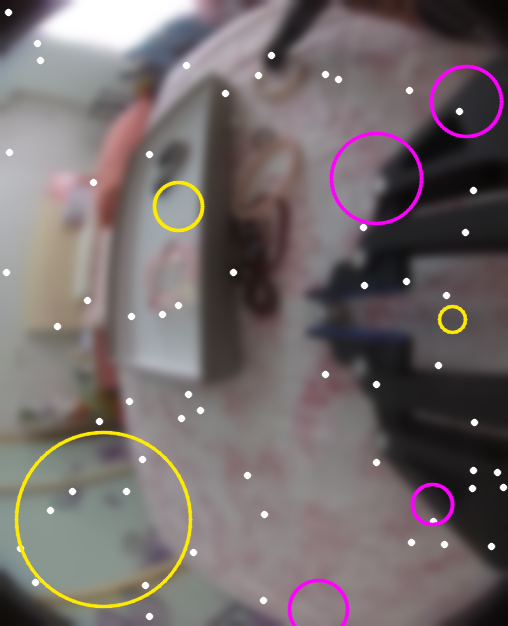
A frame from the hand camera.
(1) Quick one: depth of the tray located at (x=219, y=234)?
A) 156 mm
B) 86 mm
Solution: A
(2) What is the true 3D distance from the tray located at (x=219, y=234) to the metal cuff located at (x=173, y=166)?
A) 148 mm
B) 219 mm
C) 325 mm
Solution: A
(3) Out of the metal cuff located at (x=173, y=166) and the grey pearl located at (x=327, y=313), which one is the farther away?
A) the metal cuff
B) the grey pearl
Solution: A
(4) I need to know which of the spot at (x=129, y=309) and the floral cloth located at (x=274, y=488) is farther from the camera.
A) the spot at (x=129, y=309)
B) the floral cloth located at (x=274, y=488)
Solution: A
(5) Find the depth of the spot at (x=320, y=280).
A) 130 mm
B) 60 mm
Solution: A
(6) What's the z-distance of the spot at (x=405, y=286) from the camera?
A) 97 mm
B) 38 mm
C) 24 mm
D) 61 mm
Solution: D
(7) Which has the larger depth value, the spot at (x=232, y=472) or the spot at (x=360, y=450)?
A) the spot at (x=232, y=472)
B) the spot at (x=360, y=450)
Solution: A
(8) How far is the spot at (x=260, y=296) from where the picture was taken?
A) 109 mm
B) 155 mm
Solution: B
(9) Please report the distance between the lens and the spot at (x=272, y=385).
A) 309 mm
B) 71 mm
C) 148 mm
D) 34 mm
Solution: C
